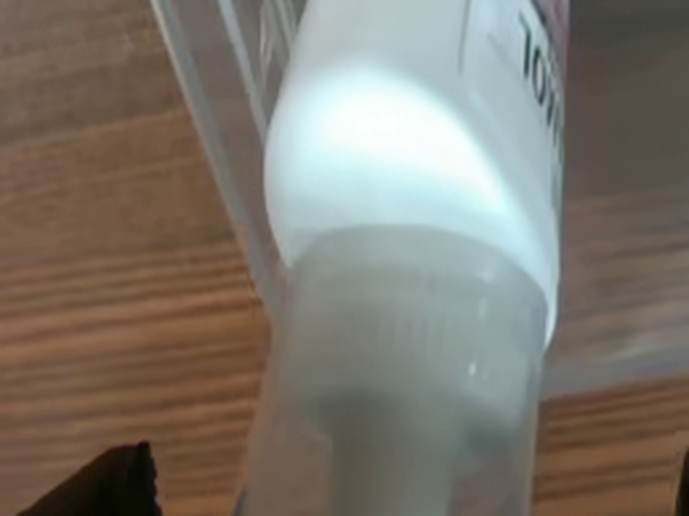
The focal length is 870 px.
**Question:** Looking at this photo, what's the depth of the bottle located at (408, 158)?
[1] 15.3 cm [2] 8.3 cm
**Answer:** 2

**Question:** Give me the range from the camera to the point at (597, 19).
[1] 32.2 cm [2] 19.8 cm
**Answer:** 2

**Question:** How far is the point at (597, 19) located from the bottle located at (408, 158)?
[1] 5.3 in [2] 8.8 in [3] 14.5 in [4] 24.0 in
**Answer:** 1

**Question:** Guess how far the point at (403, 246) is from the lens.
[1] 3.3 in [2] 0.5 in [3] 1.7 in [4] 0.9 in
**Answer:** 1

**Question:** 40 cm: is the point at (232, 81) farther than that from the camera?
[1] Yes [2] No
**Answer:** 2

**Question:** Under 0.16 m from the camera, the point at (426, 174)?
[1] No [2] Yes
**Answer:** 2

